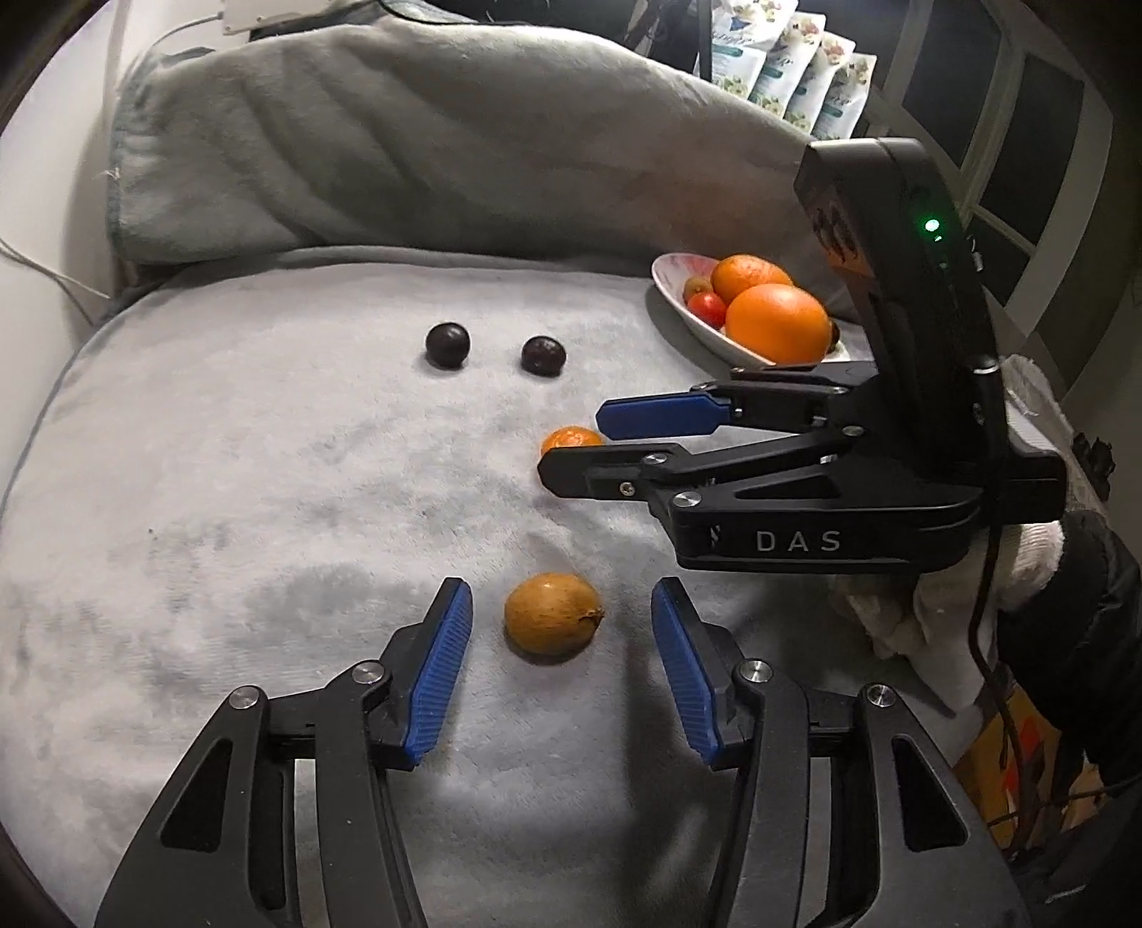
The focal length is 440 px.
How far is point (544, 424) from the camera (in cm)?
20.7
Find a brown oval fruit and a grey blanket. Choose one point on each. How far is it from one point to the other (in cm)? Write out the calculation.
Brown oval fruit: at (553, 613), depth ≈ 12.3 cm
Grey blanket: at (251, 485), depth ≈ 14.7 cm
Gap across the image ≈ 13.0 cm
Depth gap = 14.7 − 12.3 = 2.4 cm
Straight-line distance = √(gap across the image² + depth gap²) = √(13.0² + 2.4²) = 13.2 cm
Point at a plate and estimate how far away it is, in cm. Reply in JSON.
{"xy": [671, 268], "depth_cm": 32.2}
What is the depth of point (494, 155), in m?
0.24
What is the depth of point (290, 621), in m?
0.12
